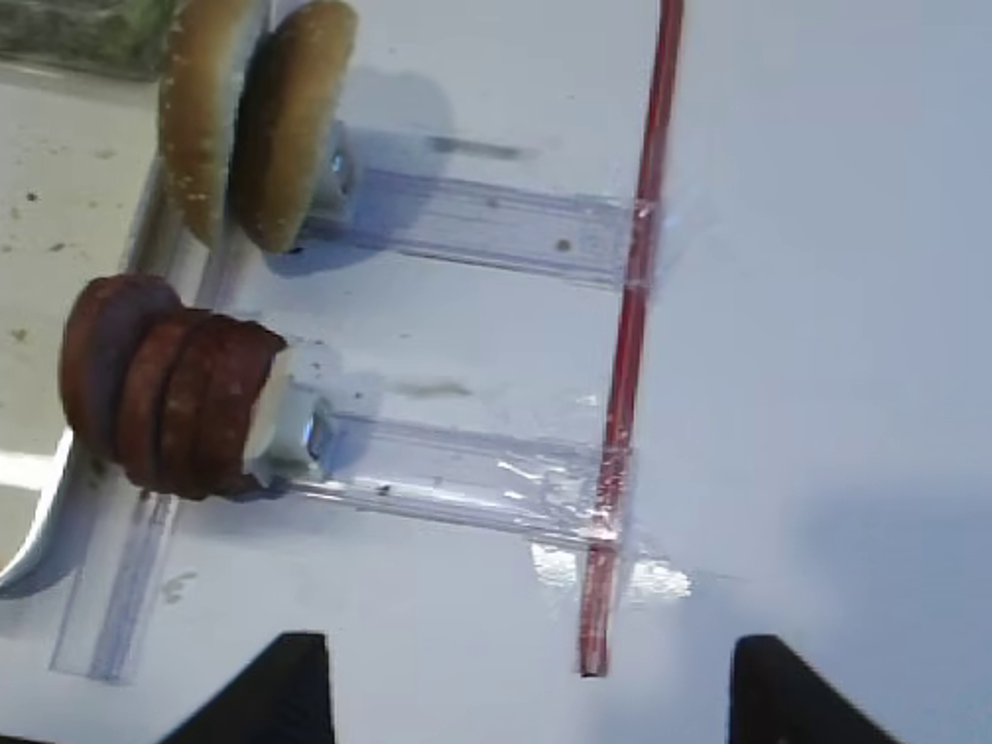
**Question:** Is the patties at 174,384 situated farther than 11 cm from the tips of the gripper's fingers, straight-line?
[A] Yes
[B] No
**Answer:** [A] Yes

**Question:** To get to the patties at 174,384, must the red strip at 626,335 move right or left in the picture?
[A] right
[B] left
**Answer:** [B] left

